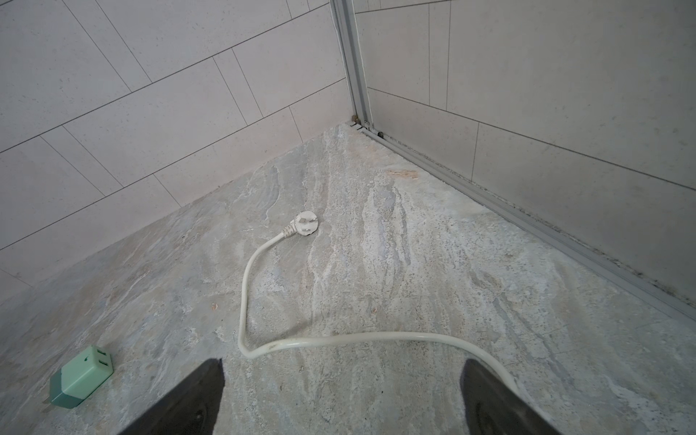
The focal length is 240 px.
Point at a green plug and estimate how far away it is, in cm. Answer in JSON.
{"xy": [88, 369], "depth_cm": 26.7}
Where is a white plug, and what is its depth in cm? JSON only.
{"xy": [303, 225], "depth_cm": 33.4}
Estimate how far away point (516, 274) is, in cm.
22.6
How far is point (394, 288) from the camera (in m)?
0.252
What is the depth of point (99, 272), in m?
0.447
